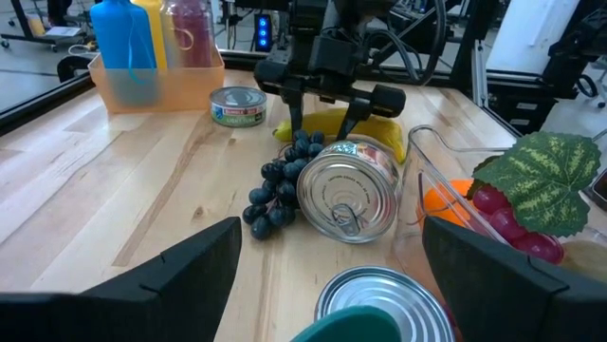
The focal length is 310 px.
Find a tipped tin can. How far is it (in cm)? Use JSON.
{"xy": [349, 188], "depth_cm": 24.7}
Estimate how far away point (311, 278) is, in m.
0.242
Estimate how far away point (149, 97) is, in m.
0.460
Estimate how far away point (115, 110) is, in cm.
45.9
